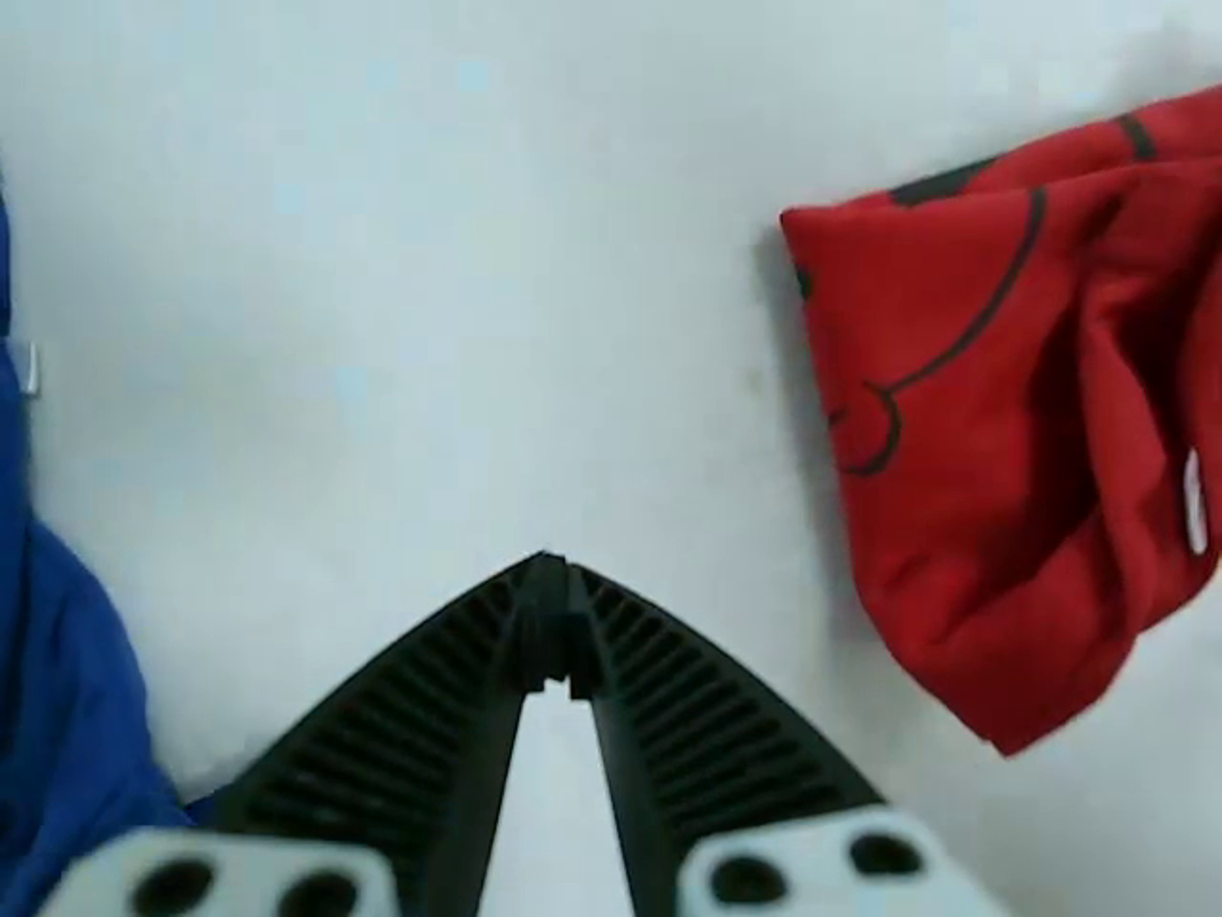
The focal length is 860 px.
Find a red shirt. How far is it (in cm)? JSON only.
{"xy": [1011, 440], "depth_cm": 20.6}
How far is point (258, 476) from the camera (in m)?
0.218
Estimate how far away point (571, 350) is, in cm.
21.0
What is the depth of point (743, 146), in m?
0.199
